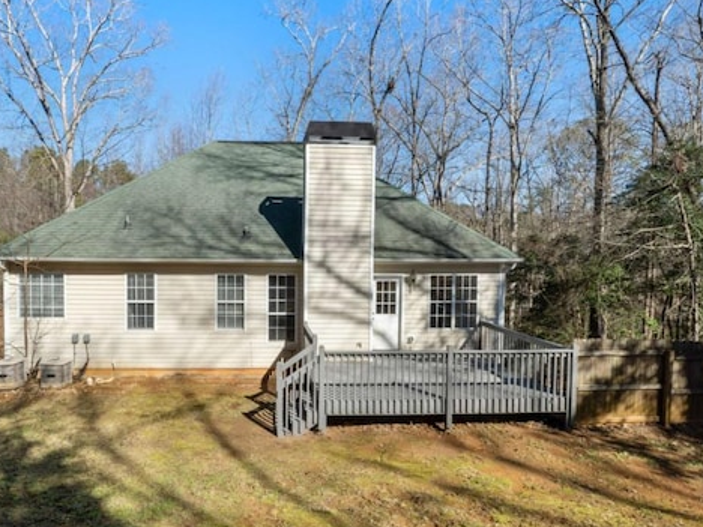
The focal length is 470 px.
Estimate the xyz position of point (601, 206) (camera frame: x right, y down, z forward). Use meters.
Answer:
(6.35, -1.48, 12.78)

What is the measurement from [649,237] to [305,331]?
803 centimetres

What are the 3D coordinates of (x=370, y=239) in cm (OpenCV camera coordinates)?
(37, -52, 1011)

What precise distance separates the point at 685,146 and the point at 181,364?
1211cm

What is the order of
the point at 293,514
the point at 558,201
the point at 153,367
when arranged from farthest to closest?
1. the point at 558,201
2. the point at 153,367
3. the point at 293,514

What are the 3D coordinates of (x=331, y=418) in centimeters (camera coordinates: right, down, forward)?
(-39, 271, 831)

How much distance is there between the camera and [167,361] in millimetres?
10225

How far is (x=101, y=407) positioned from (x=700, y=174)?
42.5 ft

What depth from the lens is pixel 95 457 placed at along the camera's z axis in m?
6.28

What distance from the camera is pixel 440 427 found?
8196 mm

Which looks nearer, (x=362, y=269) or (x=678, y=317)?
(x=362, y=269)

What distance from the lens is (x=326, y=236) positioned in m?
9.99

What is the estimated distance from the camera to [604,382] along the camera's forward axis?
8.62m

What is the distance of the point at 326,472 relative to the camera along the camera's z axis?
6.34 m

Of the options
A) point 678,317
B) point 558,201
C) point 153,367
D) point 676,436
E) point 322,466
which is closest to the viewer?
point 322,466

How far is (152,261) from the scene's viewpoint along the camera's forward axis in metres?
9.94

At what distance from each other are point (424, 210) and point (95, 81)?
16.6 meters

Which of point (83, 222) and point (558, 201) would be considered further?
point (558, 201)

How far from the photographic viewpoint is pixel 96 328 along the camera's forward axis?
994cm

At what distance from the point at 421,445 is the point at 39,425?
6.18 metres

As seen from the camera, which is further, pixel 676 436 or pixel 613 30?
pixel 613 30

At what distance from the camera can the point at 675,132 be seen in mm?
15616

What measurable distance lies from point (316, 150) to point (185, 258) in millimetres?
3659
